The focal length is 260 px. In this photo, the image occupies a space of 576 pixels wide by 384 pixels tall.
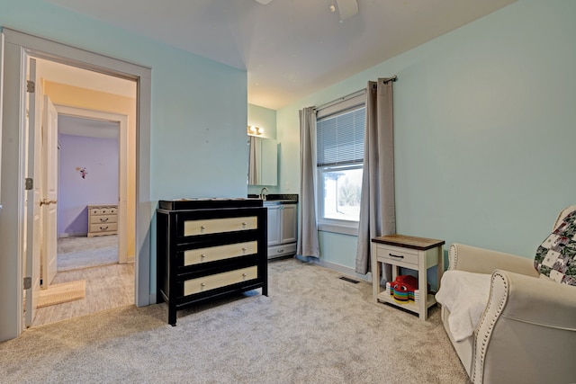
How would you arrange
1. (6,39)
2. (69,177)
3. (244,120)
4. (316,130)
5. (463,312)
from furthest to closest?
1. (69,177)
2. (316,130)
3. (244,120)
4. (6,39)
5. (463,312)

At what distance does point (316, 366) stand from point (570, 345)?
1.20 m

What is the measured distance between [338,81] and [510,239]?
2.59 m

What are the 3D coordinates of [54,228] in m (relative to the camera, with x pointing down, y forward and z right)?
(0.46, 3.20, -2.89)

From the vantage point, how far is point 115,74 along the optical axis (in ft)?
7.68

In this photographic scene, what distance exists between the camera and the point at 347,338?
72.3 inches

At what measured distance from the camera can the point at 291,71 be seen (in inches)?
125

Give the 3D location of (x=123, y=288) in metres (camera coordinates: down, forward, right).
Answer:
(1.08, 2.88, -1.83)

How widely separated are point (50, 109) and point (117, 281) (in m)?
2.12

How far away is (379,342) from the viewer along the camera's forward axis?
1791 mm

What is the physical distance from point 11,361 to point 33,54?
84.9 inches

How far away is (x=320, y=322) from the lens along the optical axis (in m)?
2.07

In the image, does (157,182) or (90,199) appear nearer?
(157,182)

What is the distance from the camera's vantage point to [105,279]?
3170mm

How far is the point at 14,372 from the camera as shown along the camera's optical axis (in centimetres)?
149

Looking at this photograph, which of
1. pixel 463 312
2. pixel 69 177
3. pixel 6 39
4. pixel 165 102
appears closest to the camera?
pixel 463 312

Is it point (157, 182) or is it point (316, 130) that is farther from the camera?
point (316, 130)

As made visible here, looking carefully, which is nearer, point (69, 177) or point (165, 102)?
point (165, 102)

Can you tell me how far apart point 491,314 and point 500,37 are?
2200mm

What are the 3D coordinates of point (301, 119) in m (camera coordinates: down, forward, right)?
(-1.11, 3.92, 0.21)

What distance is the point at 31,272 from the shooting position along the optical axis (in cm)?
200

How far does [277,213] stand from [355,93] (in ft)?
6.54

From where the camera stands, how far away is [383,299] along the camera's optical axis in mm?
2422
